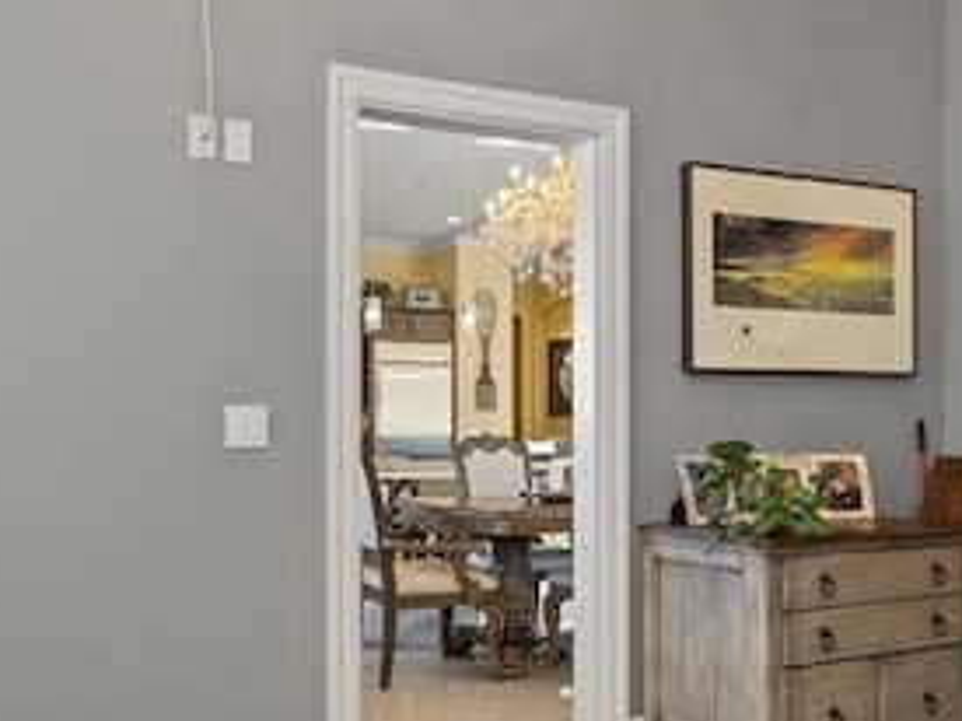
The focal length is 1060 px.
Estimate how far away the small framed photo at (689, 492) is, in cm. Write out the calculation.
Endpoints: (692, 451), (689, 526)
Physical size ≈ 24.1 cm
Size in pixels = √((692 − 689)² + (526 − 451)²) = 75 px
Depth = focal length × physical size / size in pixels = 1060 × 24.1 / 75 = 340.6 cm
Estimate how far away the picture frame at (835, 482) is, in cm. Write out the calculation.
Endpoints: (783, 459), (867, 459)
Physical size ≈ 28.6 cm
Size in pixels = 867 − 783 = 84 px
Depth = focal length × physical size / size in pixels = 1060 × 28.6 / 84 = 360.9 cm
